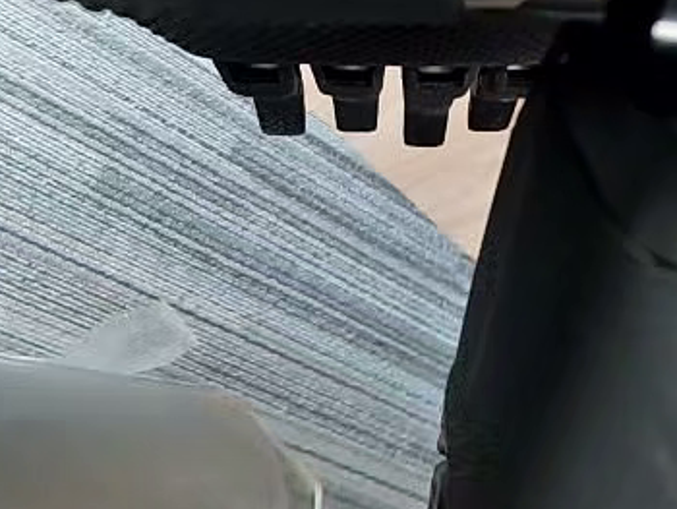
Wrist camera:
Give me the range from the camera to the point at <161, 89>. In cm, please. Round it.
48 centimetres

Give me the range from the camera to the point at <511, 364>. In cm, please. Round it.
5 centimetres

Give me the range from the camera to the point at <298, 376>. In cm, please. Round it.
49 centimetres

Give me the range from the camera to the point at <113, 215>. In cm, please. Round it.
45 centimetres

Give me the range from the camera to the point at <339, 353>. In cm, please. Round it.
51 centimetres

Give me the range from the camera to the point at <277, 357>. In cm, please. Round it.
49 centimetres

